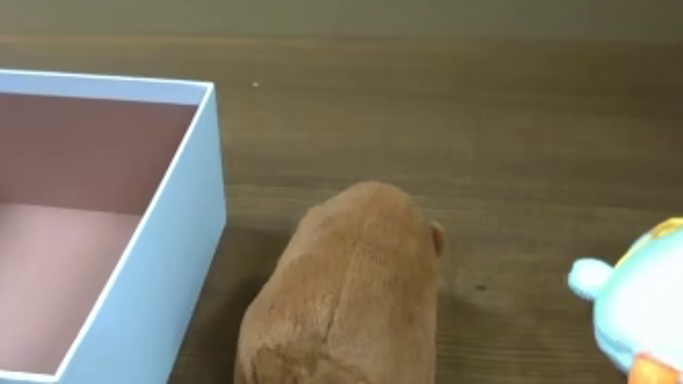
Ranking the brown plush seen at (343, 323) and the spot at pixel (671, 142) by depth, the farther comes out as the spot at pixel (671, 142).
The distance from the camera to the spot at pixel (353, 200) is 293mm.
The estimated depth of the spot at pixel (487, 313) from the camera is 346mm.
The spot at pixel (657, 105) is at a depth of 535mm.
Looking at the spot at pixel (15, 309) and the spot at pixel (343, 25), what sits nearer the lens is the spot at pixel (15, 309).
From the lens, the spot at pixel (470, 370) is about 315mm away.
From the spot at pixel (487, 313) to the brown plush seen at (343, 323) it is 129mm.
